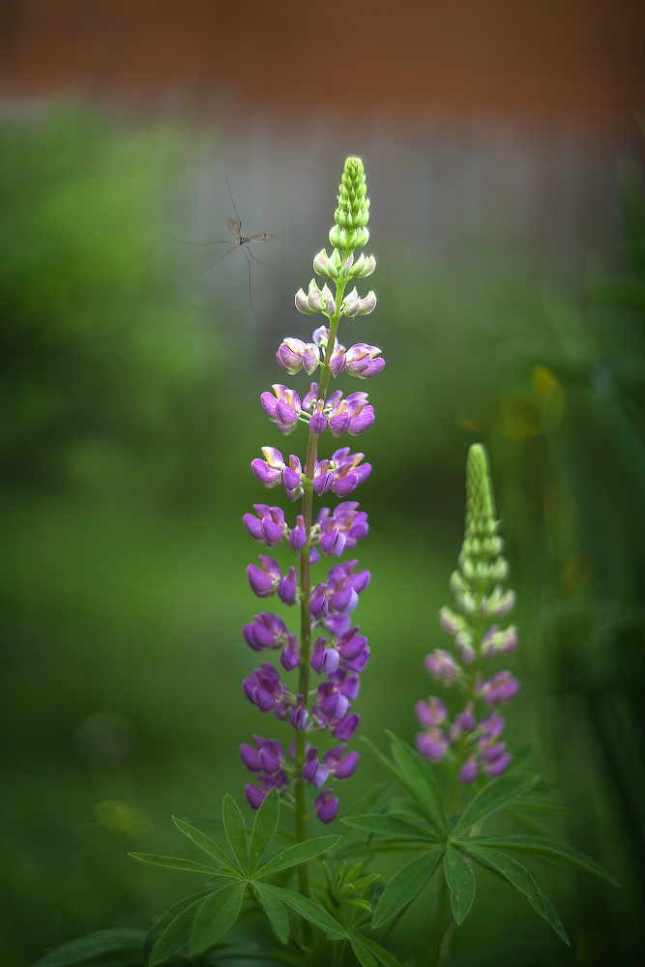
The depth gap between the tall purple lupine seen at (317, 535) and the farther surface at (644, 828) is 24 cm.
In camera coordinates, the green flower bud cluster seen at (351, 209) has a depth of 39 cm.
The surface at (343, 256) sits 40 cm from the camera.
The depth of the green leaf seen at (542, 850) is 44 cm.
The camera is separated from the surface at (338, 470) by 41 cm.
Looking through the camera, the surface at (342, 251) is about 40 cm away.
